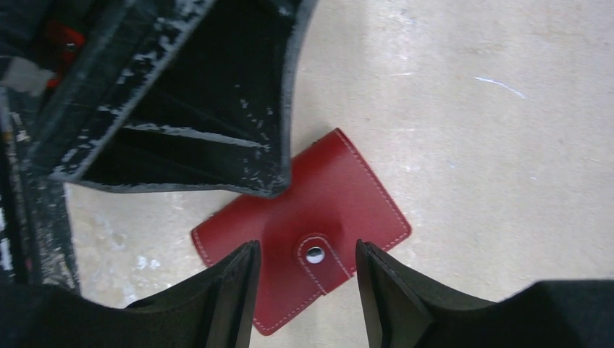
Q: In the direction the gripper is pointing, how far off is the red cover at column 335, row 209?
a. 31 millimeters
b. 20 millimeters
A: a.
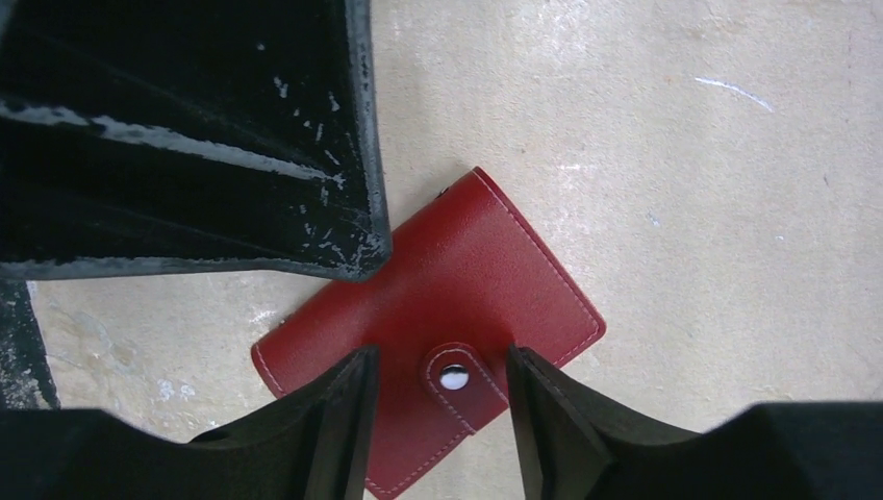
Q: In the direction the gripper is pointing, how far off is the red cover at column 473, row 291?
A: 20 millimeters
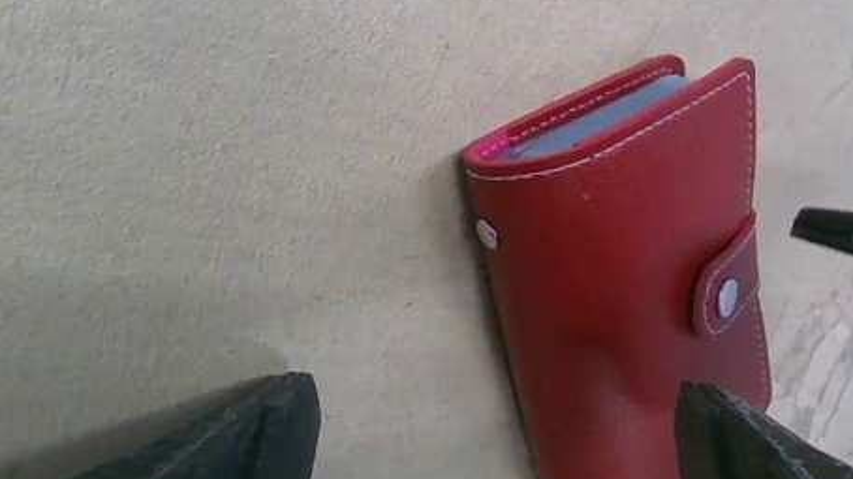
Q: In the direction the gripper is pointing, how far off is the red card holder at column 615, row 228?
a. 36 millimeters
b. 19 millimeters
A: a.
